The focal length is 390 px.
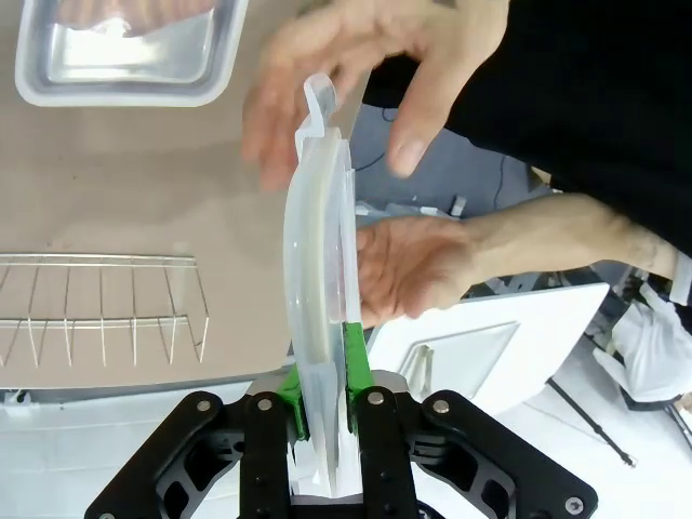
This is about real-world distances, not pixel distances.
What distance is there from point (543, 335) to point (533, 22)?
1.050 m

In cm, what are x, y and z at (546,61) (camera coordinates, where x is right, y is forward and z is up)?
(19.5, 31.2, 20.1)

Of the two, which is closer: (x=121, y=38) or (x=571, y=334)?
(x=121, y=38)

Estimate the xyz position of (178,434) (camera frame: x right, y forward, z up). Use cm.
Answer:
(-4.5, 9.3, -4.5)

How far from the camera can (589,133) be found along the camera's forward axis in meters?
0.320

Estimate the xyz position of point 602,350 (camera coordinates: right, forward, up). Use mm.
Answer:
(1829, 2353, -594)

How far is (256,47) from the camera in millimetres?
344

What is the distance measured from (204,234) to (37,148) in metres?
0.214

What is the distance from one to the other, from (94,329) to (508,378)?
3.852 ft

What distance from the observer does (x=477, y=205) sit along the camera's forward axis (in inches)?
77.18

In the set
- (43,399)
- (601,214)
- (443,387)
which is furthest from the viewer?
(43,399)

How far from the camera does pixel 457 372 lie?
0.938 m

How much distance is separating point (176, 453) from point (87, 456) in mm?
1600

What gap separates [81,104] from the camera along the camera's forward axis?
0.249 m

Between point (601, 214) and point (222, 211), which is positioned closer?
point (601, 214)

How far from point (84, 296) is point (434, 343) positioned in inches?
25.39

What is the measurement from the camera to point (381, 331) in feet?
2.257

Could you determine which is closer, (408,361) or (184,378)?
(184,378)

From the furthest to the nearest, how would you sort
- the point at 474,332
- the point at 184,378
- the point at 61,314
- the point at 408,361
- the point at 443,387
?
the point at 443,387 > the point at 474,332 > the point at 408,361 > the point at 184,378 > the point at 61,314

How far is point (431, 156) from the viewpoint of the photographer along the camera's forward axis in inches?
64.92

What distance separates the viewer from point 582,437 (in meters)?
1.869

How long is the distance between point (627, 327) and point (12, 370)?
2846mm

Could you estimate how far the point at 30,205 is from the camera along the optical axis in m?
0.306
